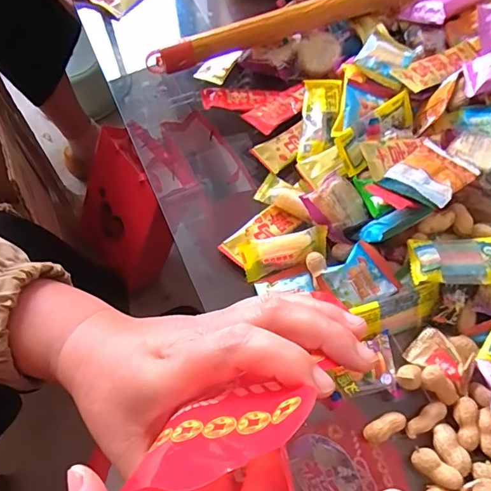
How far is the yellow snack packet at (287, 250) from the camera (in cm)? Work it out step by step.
Endpoints: (242, 264), (325, 243)
Real size ≈ 7.2 cm
Size in the image = sqrt((325 - 242)^2 + (264 - 243)^2) = 86 px
Focal length ≈ 440 px
Depth = focal length * real size / size in the image = 440 * 7.2 / 86 = 36.8 cm
